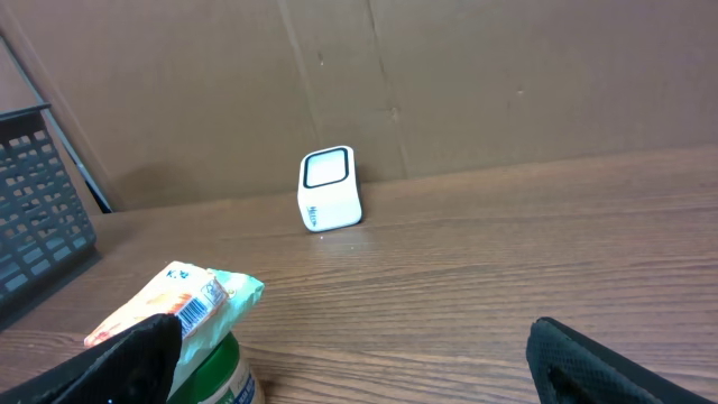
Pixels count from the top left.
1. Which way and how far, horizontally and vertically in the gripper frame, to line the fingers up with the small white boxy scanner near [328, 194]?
It's 4.3 centimeters left and 14.1 centimeters down in the gripper's frame.
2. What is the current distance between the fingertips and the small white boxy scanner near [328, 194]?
Around 44.0 centimeters, I'd say.
